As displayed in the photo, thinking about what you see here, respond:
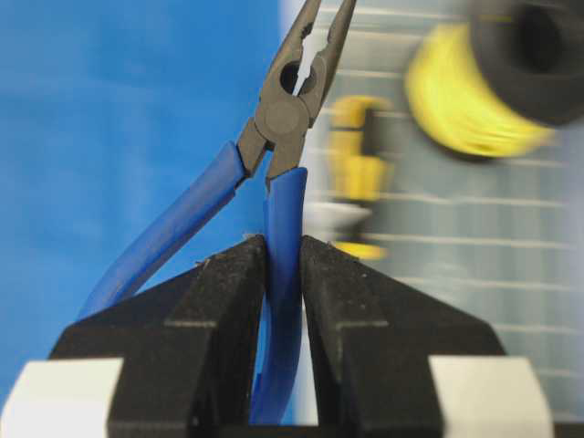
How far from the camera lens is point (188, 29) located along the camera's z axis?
35.7 centimetres

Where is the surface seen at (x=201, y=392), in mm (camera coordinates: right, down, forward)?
(-11, 22, 78)

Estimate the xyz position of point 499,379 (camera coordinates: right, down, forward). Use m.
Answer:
(0.028, 0.020, 0.078)

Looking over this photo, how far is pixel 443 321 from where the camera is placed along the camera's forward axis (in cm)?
9.0

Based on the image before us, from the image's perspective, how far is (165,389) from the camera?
0.253ft

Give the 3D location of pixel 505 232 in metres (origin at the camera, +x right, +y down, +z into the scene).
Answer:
(0.129, 0.003, 0.352)

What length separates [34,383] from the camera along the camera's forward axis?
76 mm

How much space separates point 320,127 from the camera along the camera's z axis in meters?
0.352

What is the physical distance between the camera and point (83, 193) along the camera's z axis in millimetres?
343

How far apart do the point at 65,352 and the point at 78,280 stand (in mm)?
271

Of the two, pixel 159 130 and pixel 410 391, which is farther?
pixel 159 130

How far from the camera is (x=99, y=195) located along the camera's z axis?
0.343 metres

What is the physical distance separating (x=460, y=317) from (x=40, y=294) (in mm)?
296

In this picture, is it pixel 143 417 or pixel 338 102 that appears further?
pixel 338 102

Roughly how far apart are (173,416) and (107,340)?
0.049ft

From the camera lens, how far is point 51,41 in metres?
0.354

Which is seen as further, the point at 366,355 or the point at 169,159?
the point at 169,159

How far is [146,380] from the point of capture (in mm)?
78

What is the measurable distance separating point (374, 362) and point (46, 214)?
302 millimetres

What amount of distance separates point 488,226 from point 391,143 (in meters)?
0.076

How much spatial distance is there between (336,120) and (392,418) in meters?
0.291
